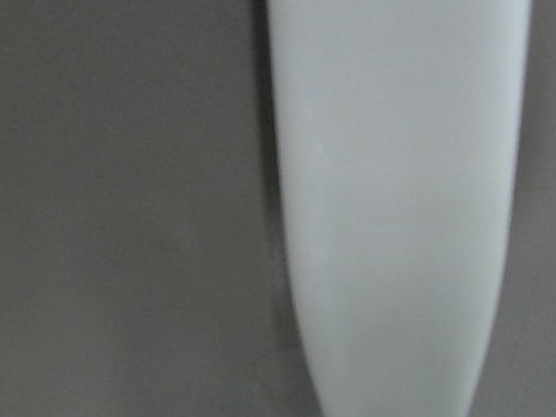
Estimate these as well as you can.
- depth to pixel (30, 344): 17.0 centimetres
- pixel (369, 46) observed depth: 13.8 centimetres
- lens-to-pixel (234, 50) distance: 14.4 centimetres
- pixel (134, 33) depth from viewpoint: 14.2 centimetres
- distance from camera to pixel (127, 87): 14.7 centimetres
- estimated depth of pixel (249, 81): 14.6 centimetres
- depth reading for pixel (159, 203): 15.7 centimetres
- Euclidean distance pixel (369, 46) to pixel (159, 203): 6.4 centimetres
